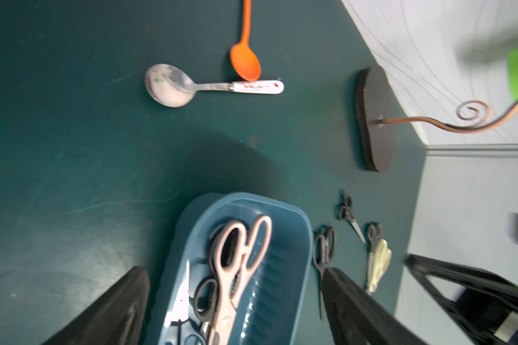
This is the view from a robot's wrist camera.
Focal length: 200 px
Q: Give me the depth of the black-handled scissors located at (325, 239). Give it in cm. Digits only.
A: 35.0
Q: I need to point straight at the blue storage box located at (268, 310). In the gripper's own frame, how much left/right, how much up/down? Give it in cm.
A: right 4.2, down 17.8
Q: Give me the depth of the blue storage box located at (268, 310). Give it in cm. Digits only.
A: 25.2
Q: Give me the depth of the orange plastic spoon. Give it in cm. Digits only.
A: 23.0
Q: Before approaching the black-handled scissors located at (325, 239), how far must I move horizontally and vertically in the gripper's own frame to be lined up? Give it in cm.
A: right 15.9, down 17.4
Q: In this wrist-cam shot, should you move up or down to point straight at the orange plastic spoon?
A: up
